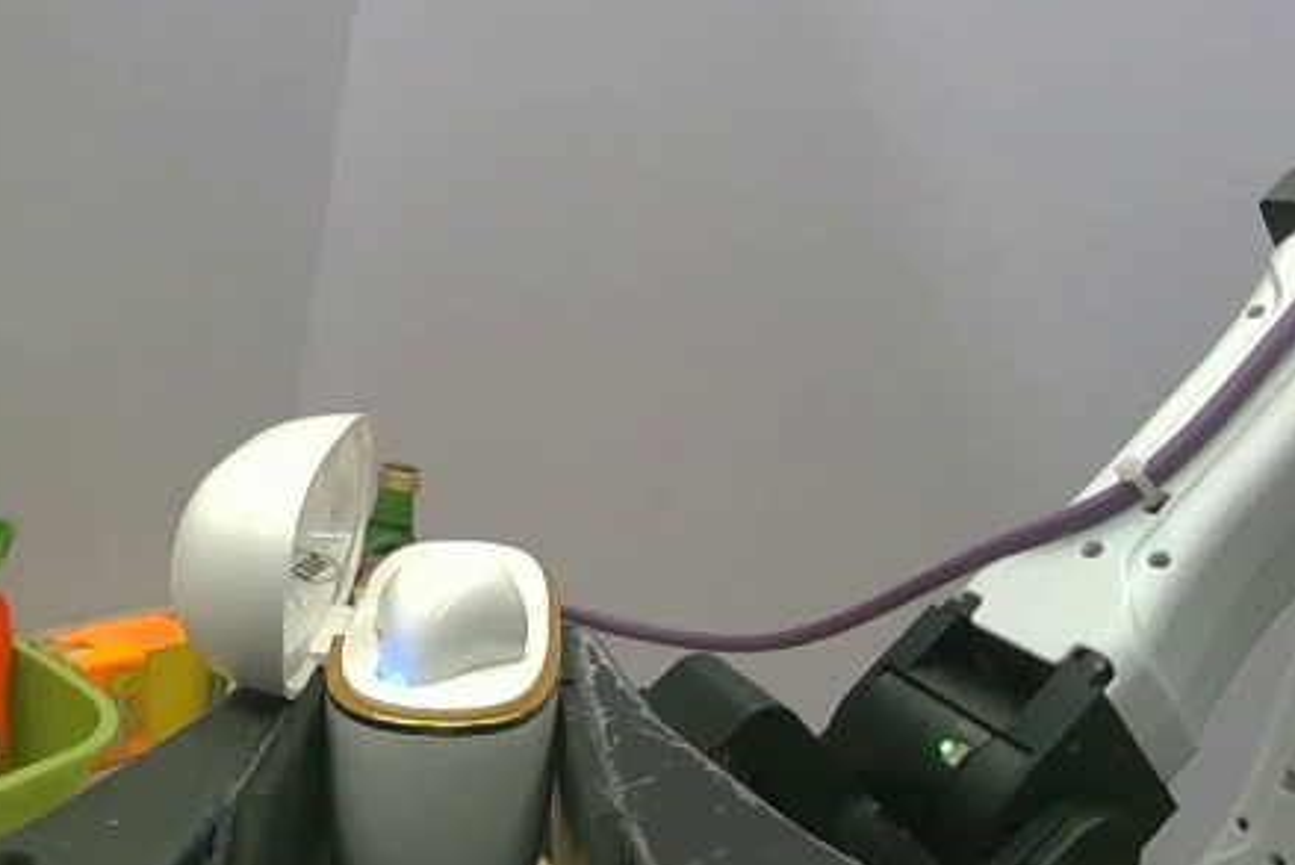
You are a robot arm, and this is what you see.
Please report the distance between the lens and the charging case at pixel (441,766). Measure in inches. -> 4 inches
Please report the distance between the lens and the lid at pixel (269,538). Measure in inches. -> 4 inches
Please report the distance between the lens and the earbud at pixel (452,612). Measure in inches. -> 4 inches
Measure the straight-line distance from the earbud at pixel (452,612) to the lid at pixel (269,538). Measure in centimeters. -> 2 centimeters
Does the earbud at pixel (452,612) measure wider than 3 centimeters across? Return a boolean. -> false
